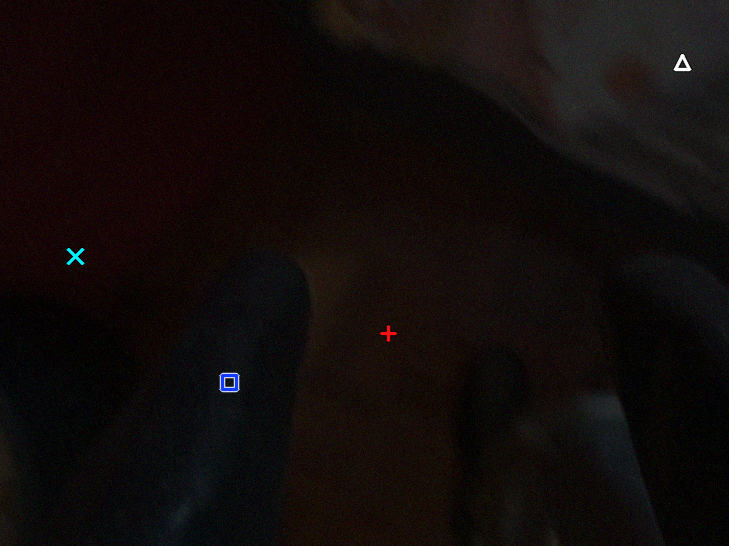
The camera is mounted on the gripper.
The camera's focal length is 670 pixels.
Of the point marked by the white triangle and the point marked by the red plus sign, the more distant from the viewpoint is the point marked by the red plus sign.
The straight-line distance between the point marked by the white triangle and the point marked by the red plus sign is 462 mm.
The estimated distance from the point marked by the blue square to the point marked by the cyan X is 548 mm.
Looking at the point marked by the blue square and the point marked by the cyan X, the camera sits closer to the point marked by the blue square.
